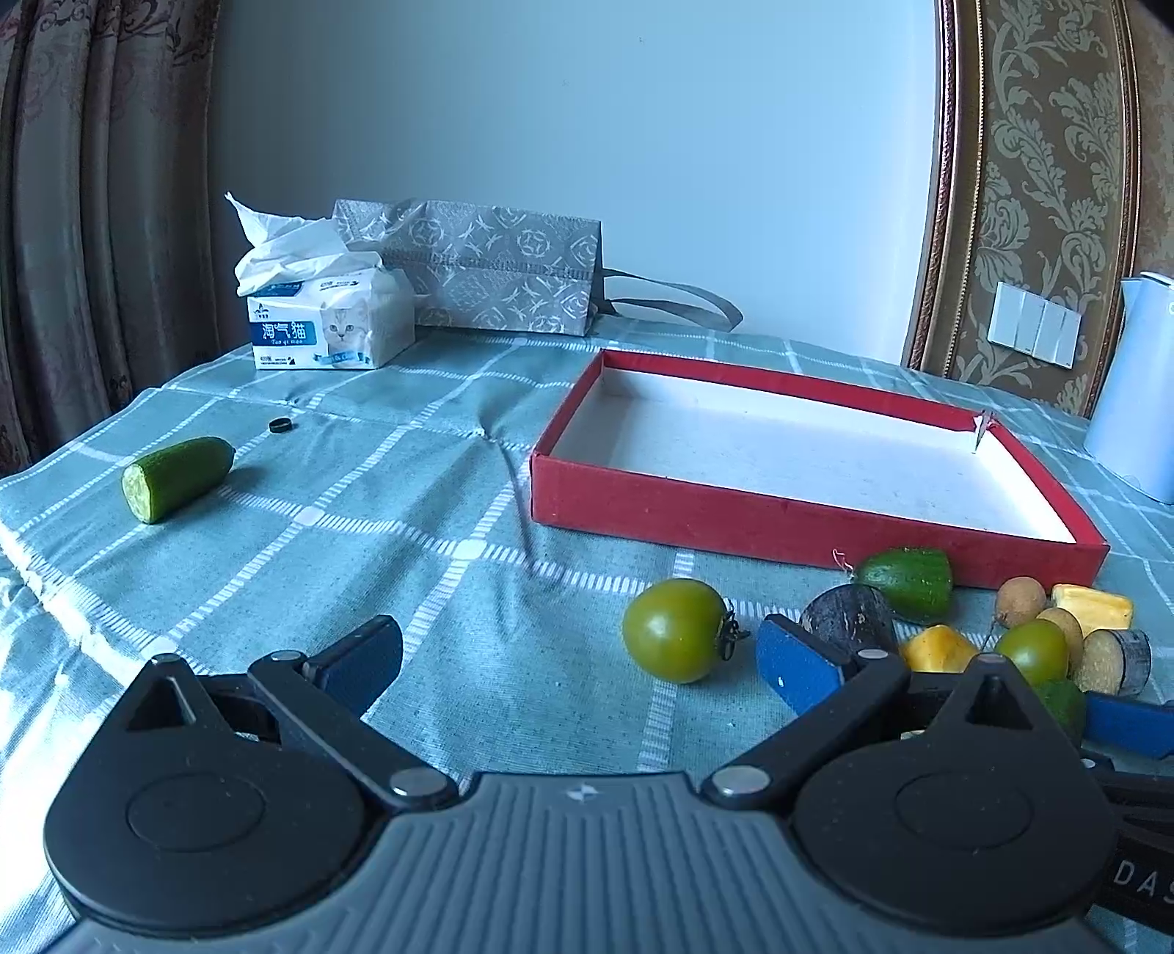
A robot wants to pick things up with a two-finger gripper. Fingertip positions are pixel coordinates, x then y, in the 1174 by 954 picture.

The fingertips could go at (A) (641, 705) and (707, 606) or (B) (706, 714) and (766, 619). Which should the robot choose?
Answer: A

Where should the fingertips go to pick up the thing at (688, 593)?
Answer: [[610, 604], [761, 683]]

